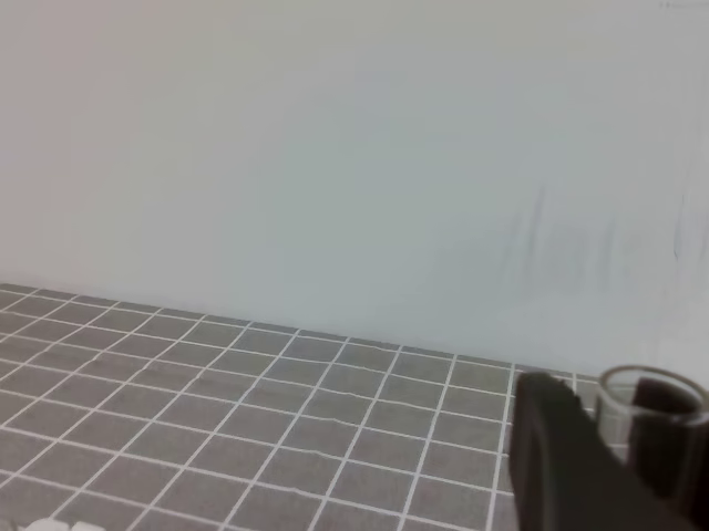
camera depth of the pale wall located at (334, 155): 54 centimeters.
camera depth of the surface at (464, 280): 55 centimeters.
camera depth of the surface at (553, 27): 46 centimeters.
